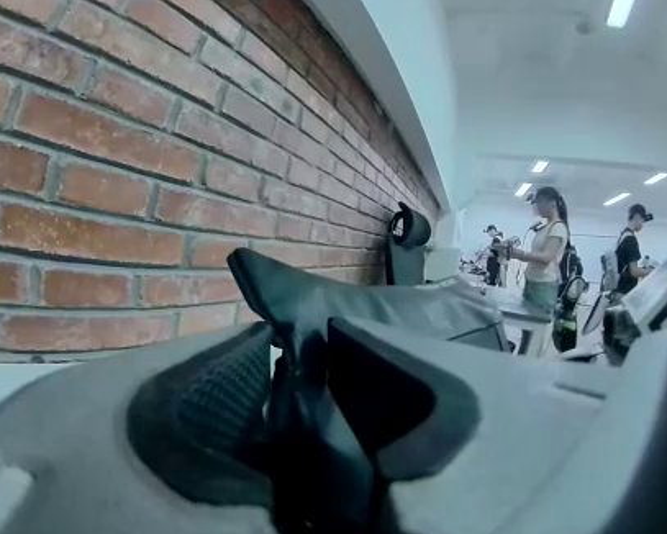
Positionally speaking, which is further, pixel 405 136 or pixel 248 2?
pixel 405 136

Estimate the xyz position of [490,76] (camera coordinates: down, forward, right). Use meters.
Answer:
(-1.955, 1.999, 1.831)

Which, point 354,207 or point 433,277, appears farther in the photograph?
point 433,277

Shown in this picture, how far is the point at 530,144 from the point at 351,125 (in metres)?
2.689

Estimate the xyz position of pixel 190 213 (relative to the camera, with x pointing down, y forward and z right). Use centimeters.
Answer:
(-6.7, 30.4, -19.8)

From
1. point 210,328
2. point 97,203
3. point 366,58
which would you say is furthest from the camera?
point 366,58

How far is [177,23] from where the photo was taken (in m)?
0.182

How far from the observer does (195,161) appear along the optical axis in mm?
285

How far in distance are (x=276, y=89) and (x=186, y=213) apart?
28.1 cm

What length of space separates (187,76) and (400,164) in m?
1.020

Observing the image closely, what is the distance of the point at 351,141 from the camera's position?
2.104 ft

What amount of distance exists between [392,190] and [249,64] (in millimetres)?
841

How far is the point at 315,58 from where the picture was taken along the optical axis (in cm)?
42.2

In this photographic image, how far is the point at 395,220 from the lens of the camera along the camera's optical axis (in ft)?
3.445

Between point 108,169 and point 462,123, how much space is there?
123.31 inches

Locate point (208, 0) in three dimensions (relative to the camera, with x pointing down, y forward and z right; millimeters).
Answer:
(-376, 196, -174)

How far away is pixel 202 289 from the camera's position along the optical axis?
35.7 cm

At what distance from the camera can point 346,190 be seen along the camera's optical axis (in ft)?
2.228

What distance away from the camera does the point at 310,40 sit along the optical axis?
1.283 feet

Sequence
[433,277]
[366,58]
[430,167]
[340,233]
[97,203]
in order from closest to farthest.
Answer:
[97,203], [366,58], [340,233], [430,167], [433,277]

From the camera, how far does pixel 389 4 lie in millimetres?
397

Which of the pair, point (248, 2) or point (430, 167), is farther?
point (430, 167)

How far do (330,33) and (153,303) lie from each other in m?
0.673
